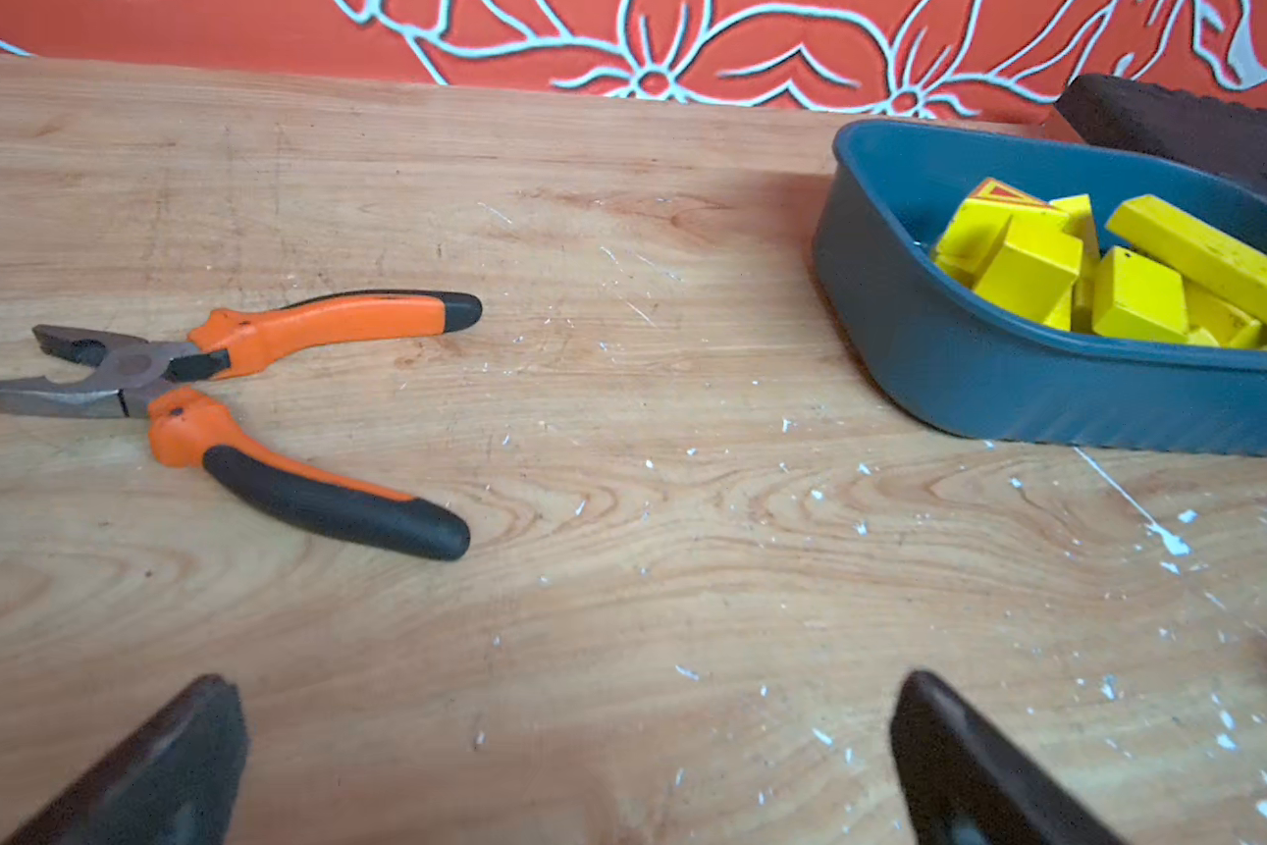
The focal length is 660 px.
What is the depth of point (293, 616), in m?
0.185
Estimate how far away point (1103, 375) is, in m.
0.240
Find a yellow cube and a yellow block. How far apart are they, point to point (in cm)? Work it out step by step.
Yellow cube: pixel (1027, 274), depth ≈ 27.8 cm
Yellow block: pixel (1137, 287), depth ≈ 29.8 cm
Gap in the image plane ≈ 6.4 cm
Depth gap = 29.8 - 27.8 = 2.0 cm
Distance = sqrt(gap in the image plane^2 + depth gap^2) = sqrt(6.4^2 + 2.0^2) = 6.7 cm
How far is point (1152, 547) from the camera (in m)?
0.250
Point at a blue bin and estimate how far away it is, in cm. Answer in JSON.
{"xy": [994, 377], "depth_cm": 24.9}
